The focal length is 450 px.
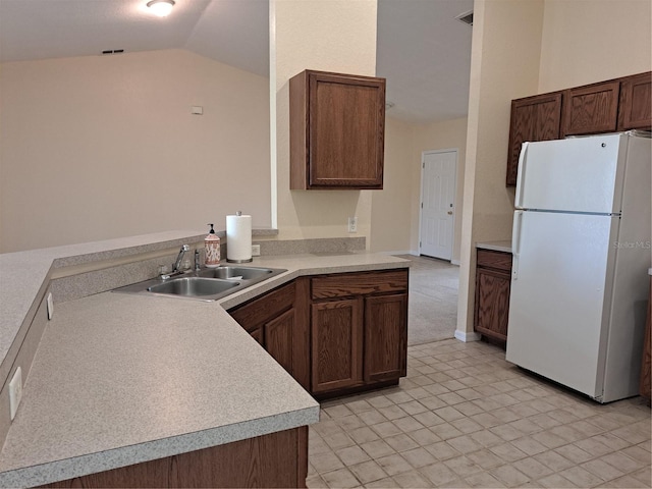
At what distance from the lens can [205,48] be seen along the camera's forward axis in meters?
5.48

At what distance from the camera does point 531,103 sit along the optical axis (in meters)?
3.62

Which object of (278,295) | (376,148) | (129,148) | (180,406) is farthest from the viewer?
(129,148)

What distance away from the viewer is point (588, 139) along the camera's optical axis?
8.86 feet

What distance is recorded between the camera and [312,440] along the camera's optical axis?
2350mm

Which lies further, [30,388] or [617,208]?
[617,208]

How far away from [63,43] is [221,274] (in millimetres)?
3375

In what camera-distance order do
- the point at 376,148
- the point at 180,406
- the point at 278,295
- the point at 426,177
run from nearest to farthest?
the point at 180,406, the point at 278,295, the point at 376,148, the point at 426,177

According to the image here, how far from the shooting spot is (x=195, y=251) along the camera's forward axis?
255cm

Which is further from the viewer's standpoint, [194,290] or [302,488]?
[194,290]

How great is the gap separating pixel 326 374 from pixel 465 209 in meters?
1.99

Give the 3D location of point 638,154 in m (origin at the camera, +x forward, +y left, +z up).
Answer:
(2.60, -1.81, 0.52)

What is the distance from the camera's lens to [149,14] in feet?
12.8

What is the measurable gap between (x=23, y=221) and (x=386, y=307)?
4379mm

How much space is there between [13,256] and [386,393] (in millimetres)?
2199

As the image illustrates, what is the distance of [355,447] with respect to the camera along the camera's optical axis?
2297 mm

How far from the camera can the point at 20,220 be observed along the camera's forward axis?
497 centimetres

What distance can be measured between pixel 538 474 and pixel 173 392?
1.86m

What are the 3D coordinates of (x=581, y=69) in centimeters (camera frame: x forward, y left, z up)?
(359, -204, 140)

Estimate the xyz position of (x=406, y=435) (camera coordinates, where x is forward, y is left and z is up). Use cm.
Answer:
(241, -44, -103)

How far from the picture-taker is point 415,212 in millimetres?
8523

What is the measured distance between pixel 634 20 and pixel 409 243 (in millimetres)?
5755

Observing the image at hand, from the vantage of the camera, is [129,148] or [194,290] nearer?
[194,290]
